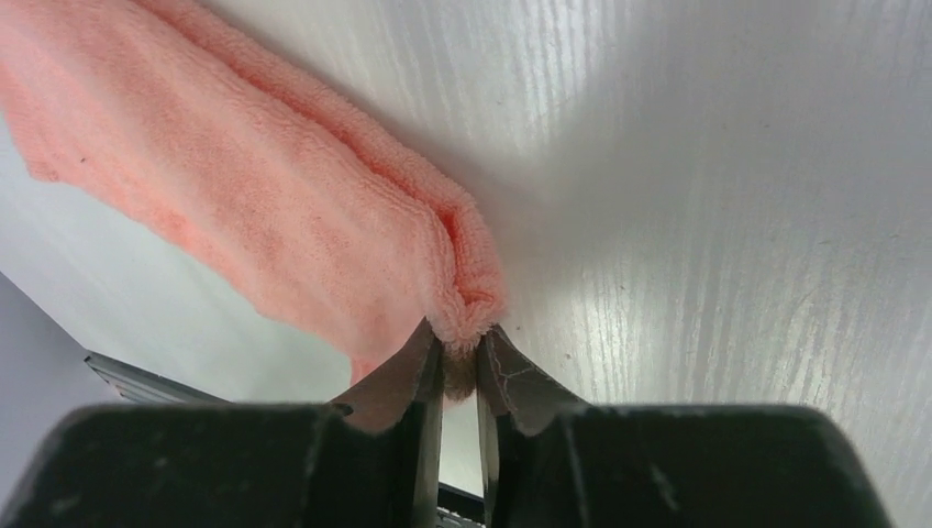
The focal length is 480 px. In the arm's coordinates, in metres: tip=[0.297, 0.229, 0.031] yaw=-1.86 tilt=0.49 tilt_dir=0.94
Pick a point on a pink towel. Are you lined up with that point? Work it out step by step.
Pink towel: pixel (163, 116)
Spot straight below the gripper: (487, 276)
Gap right in the picture ≈ -0.117 m
Gap up in the picture ≈ 0.041 m
Picture right, in the arm's axes = (cos(yaw), sin(yaw)) = (cos(-1.86), sin(-1.86)) = (-0.285, -0.958)
Picture up, in the arm's axes = (-sin(yaw), cos(yaw)) = (0.958, -0.285)
Move = gap right × picture right + gap up × picture up = -0.117 × (-0.285, -0.958) + 0.041 × (0.958, -0.285) = (0.073, 0.100) m
Goal = tip + move = (0.297, 0.229) + (0.073, 0.100) = (0.370, 0.329) m
Distance to move = √(0.073² + 0.100²) = 0.124 m
Lined up (within 0.02 m)? 0.124 ≥ 0.02, so no
